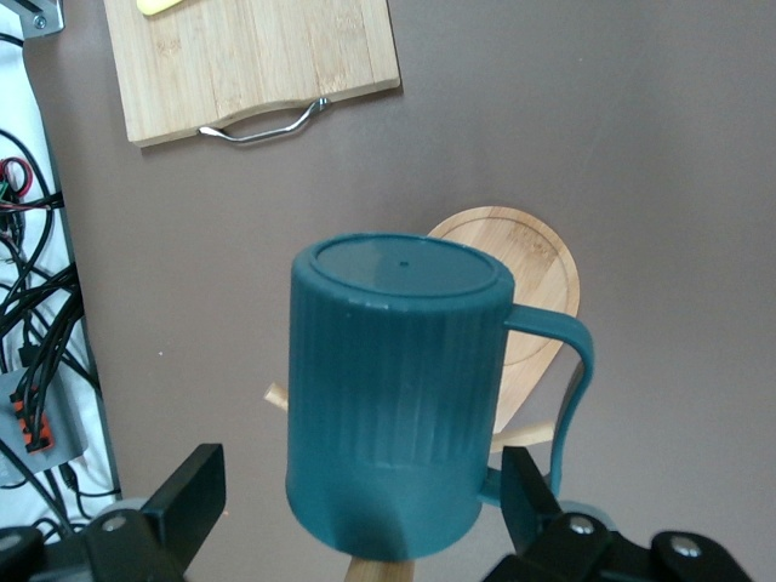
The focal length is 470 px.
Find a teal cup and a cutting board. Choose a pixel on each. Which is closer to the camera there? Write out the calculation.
Teal cup: at (403, 318), depth: about 13.1 cm
Cutting board: at (214, 63), depth: about 39.4 cm
Comparison: 13.1 < 39.4
Closer to the camera: teal cup
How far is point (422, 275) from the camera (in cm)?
14.8
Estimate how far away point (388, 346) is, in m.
0.13
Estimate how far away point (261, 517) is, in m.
0.42
